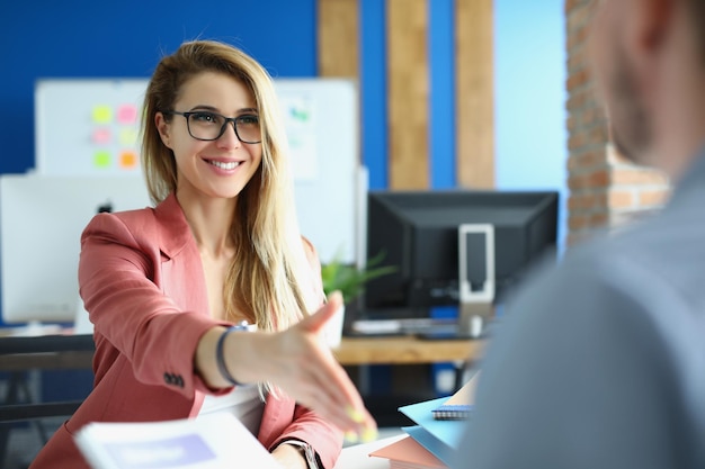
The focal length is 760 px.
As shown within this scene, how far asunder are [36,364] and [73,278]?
40.7 inches

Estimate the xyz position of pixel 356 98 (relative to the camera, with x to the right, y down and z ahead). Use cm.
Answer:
(2, -83, 463)

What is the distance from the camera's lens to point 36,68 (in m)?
4.54

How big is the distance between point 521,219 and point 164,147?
57.4 inches

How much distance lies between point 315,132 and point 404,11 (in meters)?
0.98

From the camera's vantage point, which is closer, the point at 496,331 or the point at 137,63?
the point at 496,331

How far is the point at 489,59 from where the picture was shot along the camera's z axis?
15.8 ft

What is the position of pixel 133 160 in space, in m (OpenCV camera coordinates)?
(-1.29, -0.44, 4.46)

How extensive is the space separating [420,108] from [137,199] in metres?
2.81

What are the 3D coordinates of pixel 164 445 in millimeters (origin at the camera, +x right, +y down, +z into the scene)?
(-199, 225, 804)

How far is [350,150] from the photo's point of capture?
15.2 feet

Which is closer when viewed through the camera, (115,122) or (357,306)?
(357,306)

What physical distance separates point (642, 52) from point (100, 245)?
105 centimetres

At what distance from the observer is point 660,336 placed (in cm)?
29

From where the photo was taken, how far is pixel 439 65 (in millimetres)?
4848

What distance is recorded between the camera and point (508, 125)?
487 cm

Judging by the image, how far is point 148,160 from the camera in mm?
1561

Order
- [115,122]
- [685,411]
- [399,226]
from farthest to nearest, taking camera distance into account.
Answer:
[115,122] → [399,226] → [685,411]

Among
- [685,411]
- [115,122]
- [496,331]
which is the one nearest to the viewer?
[685,411]

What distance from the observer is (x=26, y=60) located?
4.54 metres

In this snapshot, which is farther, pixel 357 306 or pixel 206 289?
pixel 357 306

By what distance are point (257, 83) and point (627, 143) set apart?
3.58 ft

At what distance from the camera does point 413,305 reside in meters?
2.62
